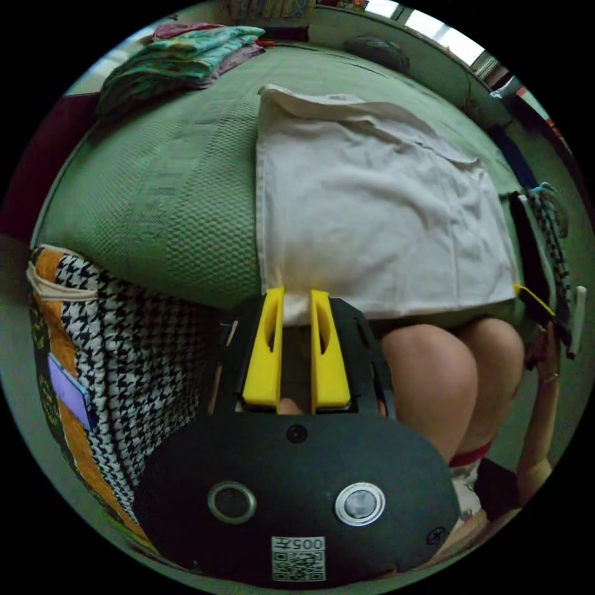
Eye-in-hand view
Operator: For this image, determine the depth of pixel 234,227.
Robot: 7.2 in
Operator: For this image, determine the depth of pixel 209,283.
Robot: 7.7 in
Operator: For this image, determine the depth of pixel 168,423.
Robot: 12.9 in
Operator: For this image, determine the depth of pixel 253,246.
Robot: 7.4 in
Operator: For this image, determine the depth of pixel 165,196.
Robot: 6.3 in
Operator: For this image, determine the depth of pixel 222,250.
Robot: 7.2 in
